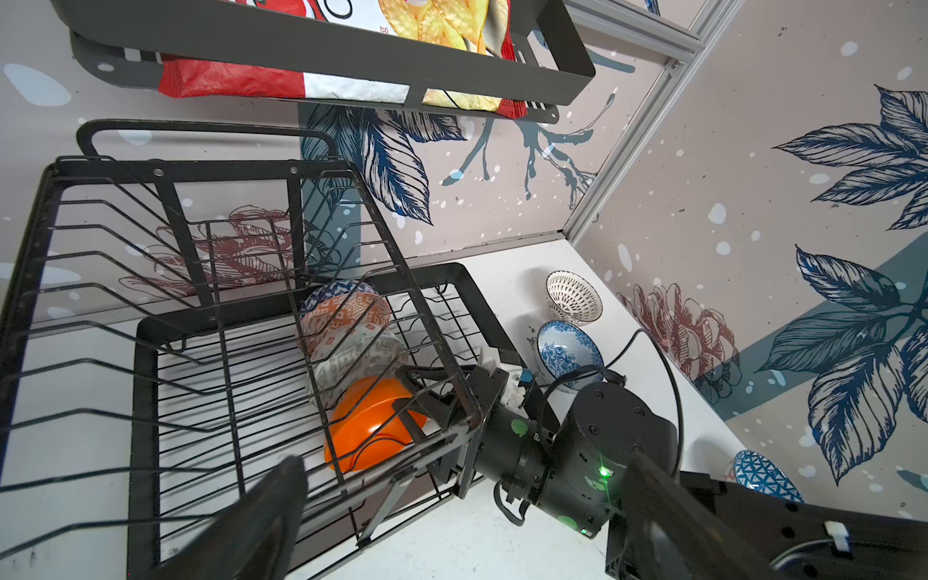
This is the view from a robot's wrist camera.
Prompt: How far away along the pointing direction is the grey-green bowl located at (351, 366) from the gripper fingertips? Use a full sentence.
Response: The forward distance from the fingertips along the approach axis to the grey-green bowl located at (351, 366) is 21.3 centimeters.

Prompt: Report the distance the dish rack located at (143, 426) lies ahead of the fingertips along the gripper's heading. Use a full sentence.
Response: The axial distance from the jaws to the dish rack located at (143, 426) is 16.0 centimeters.

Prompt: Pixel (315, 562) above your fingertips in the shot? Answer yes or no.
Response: No.

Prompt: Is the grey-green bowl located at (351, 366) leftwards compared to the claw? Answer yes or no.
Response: yes

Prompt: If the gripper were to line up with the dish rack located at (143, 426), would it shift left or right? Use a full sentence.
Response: For alignment with the dish rack located at (143, 426), the direction of travel is left.

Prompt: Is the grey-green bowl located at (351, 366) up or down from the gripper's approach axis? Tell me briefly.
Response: Move down.

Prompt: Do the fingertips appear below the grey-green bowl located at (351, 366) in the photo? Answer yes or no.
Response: Yes.

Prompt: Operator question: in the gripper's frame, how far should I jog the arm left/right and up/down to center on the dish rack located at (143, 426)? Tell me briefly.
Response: Shift 29.8 centimeters left and 16.3 centimeters down.

